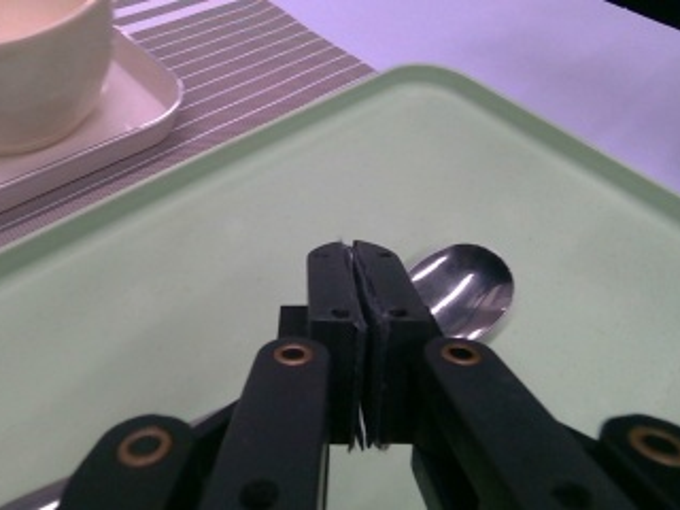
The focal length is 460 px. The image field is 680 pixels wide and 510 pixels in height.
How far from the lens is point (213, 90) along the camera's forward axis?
0.863 ft

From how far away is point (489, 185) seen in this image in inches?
9.48

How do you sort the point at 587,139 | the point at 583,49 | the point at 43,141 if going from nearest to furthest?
the point at 43,141
the point at 587,139
the point at 583,49

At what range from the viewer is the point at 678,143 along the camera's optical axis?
0.294 meters

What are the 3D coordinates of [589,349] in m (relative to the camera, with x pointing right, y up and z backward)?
(0.097, -0.037, -0.188)

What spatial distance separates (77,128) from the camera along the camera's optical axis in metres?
0.221

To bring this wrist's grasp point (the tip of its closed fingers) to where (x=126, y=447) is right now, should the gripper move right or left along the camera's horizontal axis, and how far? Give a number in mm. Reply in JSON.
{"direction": "left", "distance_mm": 26}

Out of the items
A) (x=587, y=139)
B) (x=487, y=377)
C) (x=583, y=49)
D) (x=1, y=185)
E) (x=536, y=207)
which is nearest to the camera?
(x=487, y=377)

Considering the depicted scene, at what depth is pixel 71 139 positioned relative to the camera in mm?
217

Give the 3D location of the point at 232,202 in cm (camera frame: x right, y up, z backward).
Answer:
(-4.9, 2.4, -20.8)

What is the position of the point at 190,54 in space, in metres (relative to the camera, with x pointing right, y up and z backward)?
(-0.094, 0.126, -0.282)

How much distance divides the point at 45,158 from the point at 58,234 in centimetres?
5.8

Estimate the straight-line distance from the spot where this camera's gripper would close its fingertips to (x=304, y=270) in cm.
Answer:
7.8

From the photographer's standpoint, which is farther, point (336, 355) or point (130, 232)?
point (130, 232)

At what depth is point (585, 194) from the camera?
247 millimetres

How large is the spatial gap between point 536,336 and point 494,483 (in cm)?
14.9

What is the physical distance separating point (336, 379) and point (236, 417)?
0.081 ft

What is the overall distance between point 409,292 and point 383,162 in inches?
6.41

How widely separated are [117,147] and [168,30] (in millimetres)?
133

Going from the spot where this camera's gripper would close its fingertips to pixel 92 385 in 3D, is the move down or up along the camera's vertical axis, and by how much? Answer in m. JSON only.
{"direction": "down", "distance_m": 0.037}

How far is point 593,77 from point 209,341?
1.043 ft

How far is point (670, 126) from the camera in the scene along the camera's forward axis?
0.305 m

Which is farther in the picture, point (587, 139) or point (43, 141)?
point (587, 139)

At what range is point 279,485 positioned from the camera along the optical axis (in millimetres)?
49

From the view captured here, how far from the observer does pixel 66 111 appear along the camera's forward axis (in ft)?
0.641

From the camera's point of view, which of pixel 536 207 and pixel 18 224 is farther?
pixel 536 207

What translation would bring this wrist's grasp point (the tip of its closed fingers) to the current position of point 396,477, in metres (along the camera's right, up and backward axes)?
(0.018, -0.063, -0.033)
